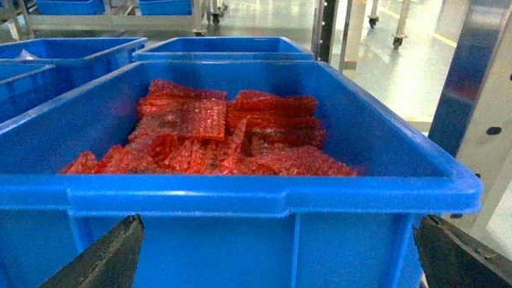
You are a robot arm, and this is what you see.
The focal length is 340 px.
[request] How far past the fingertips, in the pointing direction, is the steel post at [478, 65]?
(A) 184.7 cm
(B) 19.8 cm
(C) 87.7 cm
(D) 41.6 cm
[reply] B
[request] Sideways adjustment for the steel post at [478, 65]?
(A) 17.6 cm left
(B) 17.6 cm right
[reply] B
